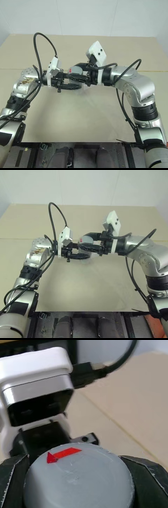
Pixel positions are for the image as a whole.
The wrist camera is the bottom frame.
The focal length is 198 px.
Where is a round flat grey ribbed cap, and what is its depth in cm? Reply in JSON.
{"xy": [79, 491], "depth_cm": 8.0}
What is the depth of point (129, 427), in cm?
42.5
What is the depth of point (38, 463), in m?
0.093
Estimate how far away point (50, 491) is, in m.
0.081
